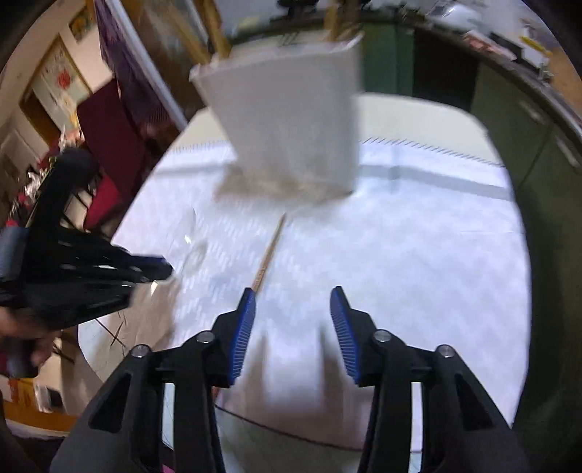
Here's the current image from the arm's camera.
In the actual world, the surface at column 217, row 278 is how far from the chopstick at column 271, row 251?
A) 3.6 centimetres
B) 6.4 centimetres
B
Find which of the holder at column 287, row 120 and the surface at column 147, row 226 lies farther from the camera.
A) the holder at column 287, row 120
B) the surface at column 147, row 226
B
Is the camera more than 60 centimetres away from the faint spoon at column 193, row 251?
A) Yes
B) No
B
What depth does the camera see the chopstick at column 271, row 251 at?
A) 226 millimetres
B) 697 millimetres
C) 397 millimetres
A
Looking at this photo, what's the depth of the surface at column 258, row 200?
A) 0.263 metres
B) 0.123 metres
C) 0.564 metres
A
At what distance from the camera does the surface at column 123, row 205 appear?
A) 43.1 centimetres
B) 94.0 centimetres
B
